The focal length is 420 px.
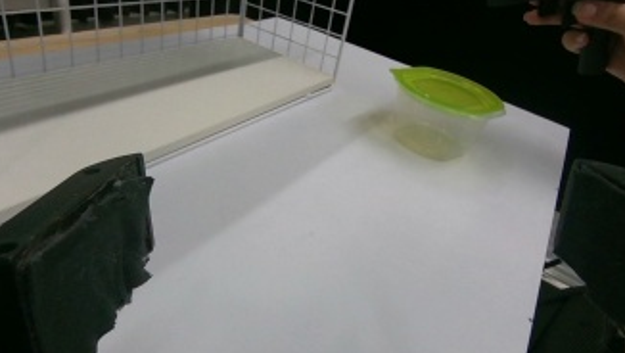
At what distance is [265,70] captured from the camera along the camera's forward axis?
478 millimetres

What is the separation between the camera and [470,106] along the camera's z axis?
0.405 m

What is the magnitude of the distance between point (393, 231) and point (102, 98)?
10.33 inches

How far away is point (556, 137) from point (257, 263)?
0.452m

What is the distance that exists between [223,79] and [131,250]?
0.368 meters

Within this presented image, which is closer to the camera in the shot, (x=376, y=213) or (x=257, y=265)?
(x=257, y=265)

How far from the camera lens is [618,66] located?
37.0 centimetres

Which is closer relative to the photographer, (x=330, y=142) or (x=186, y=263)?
(x=186, y=263)

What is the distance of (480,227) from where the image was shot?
331 millimetres

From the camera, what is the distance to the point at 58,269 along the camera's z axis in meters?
0.064

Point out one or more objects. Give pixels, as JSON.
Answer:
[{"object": "tub", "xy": [443, 91]}]

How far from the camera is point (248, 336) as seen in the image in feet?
0.699

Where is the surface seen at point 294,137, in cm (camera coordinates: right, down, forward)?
(-1.7, -3.7, 39.1)

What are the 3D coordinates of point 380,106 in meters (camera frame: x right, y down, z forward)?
(0.081, -0.084, 0.494)

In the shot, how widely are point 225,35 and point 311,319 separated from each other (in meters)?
0.446

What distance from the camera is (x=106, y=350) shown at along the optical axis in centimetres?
19.3

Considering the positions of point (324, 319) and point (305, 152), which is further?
point (305, 152)

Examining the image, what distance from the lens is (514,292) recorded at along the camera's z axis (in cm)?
27.8
